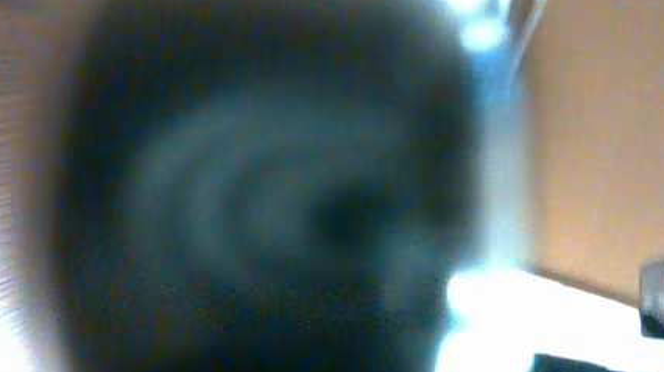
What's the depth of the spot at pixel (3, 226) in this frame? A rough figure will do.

5 inches

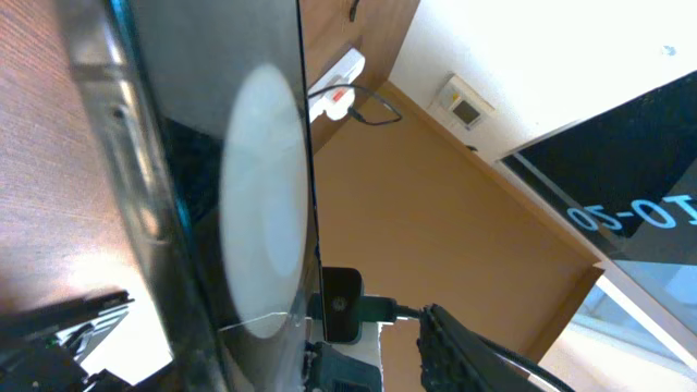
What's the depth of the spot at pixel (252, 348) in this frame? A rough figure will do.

3 inches

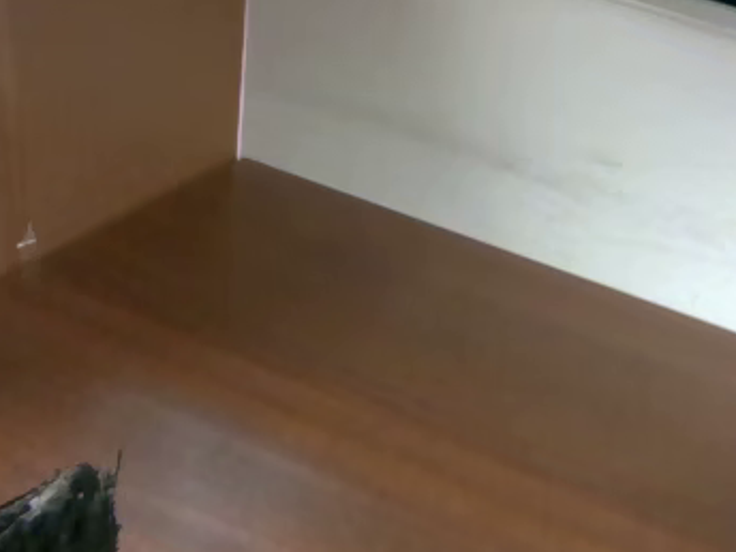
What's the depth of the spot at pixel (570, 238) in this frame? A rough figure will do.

37 inches

